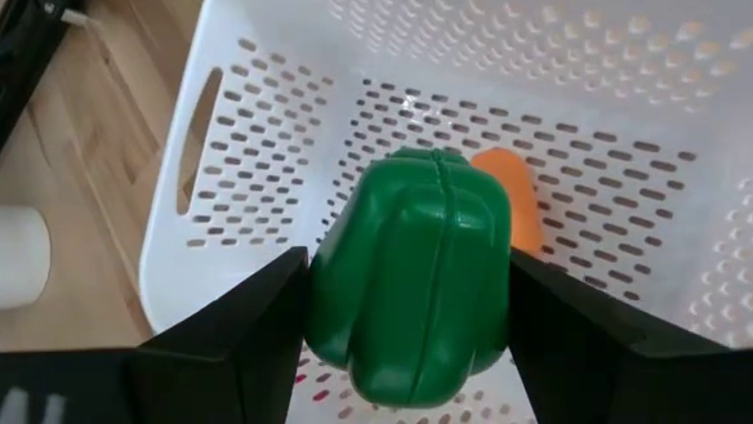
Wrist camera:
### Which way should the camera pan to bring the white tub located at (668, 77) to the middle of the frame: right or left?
right

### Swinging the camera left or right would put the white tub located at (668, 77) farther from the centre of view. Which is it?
left

